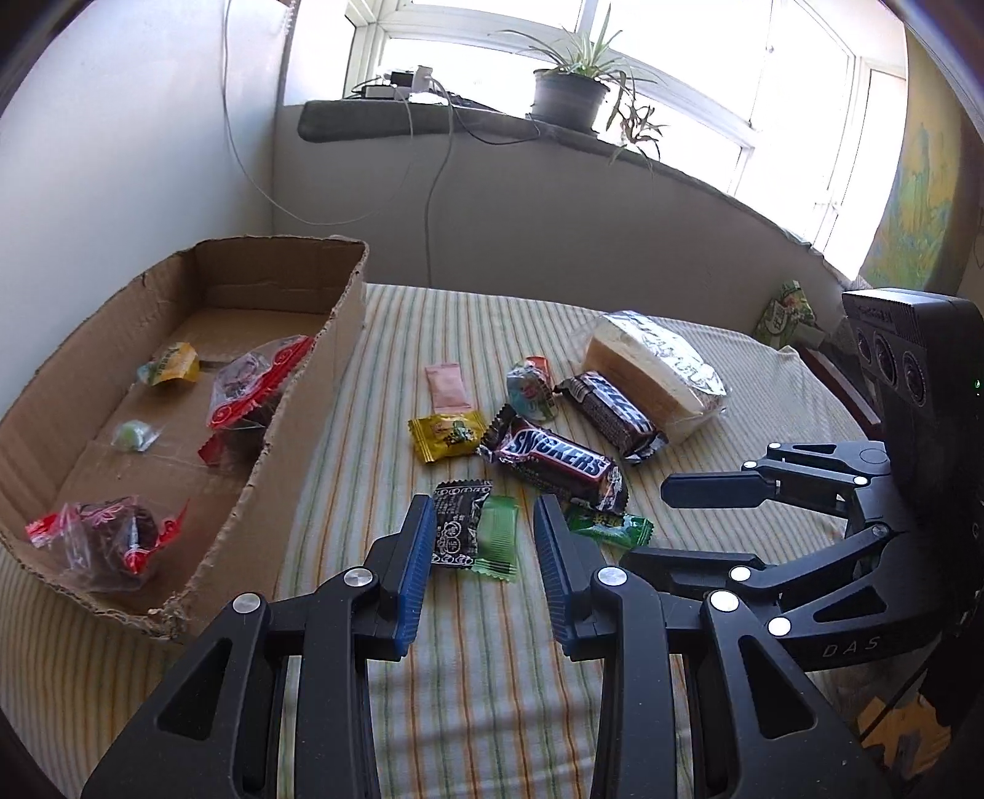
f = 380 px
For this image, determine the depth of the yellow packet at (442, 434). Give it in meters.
0.193 m

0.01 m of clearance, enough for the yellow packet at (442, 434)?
Nope

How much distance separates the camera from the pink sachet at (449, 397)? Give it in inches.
8.8 in

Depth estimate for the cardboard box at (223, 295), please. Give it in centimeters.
24.8 cm

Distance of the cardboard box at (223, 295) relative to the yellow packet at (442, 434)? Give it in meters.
0.228 m

